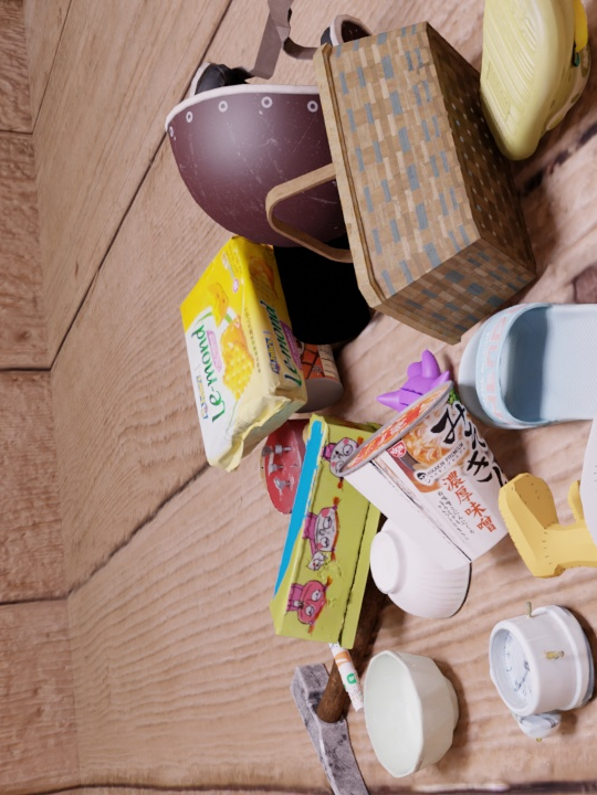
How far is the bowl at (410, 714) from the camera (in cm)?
97.1
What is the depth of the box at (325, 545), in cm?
104.3
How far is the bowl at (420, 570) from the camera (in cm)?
97.6
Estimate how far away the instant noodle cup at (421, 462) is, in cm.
85.2
